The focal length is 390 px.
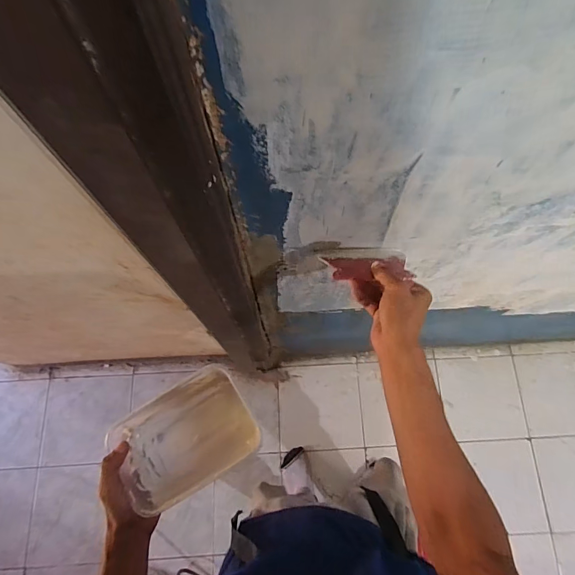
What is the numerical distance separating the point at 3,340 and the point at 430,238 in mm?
1163

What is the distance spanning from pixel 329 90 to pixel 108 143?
167mm

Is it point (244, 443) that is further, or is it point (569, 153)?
point (244, 443)

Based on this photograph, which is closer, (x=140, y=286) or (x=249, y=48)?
(x=249, y=48)

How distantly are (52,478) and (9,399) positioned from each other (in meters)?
0.350

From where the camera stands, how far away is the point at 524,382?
1.435 metres

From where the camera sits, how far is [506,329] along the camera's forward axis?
130.9 cm

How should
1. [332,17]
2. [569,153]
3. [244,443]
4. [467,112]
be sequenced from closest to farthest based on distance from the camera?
[332,17]
[467,112]
[569,153]
[244,443]

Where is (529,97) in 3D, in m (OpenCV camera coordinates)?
(0.196, -0.153, 0.311)

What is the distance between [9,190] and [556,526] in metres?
1.766

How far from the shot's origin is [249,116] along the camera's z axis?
1.054 ft

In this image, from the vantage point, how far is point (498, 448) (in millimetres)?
1404

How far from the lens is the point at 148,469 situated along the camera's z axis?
489 mm

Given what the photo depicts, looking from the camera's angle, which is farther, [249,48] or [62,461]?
[62,461]

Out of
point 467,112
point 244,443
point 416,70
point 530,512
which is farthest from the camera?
point 530,512

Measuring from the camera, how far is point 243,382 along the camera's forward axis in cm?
144.2

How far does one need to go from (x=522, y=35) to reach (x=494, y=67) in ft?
0.083

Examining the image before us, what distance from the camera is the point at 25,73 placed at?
0.223 m

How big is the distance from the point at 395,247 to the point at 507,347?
1183mm

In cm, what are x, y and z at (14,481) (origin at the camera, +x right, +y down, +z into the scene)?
(-94.9, 68.0, 137.2)

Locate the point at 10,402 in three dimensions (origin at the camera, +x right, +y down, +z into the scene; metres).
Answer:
(-1.025, 0.434, 1.472)

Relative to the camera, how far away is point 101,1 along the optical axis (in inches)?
7.76

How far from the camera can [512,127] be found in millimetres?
342
